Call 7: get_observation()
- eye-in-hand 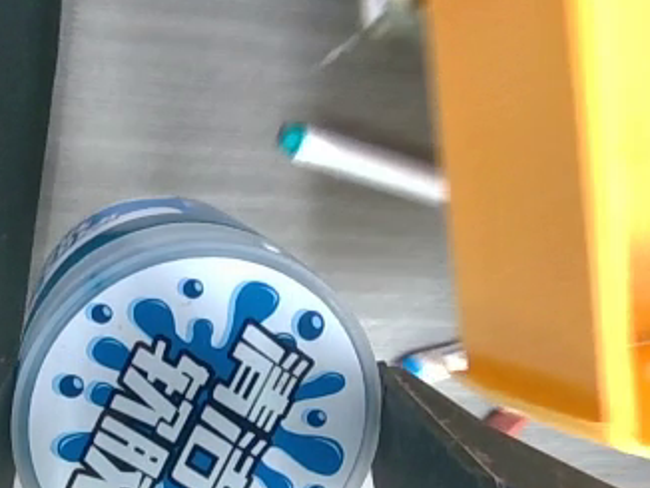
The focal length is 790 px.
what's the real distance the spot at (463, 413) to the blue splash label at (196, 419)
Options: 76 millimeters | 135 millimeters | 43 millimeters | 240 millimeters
43 millimeters
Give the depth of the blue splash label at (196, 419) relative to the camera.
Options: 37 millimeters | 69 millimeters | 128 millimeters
128 millimeters
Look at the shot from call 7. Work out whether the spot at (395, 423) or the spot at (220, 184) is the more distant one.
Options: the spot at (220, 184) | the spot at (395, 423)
the spot at (220, 184)
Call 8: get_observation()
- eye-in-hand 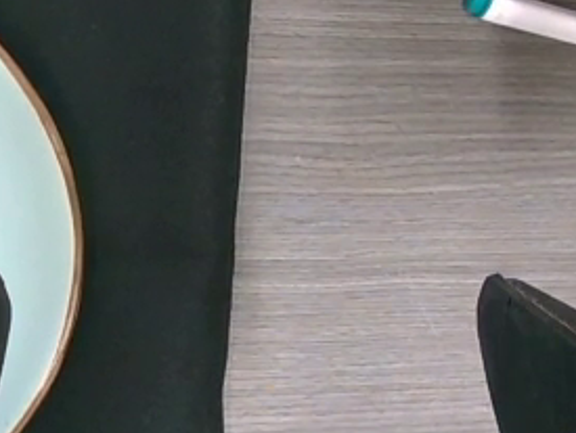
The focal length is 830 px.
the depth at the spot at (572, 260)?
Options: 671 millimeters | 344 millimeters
344 millimeters
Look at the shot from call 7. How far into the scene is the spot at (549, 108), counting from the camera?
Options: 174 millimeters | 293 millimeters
174 millimeters
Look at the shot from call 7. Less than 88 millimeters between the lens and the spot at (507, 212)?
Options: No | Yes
No
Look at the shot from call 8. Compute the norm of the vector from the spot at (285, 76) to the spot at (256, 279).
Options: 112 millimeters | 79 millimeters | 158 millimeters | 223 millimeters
79 millimeters
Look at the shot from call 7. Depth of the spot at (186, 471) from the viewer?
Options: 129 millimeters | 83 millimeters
129 millimeters
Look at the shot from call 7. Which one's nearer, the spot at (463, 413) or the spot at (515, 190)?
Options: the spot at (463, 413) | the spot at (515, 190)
the spot at (463, 413)
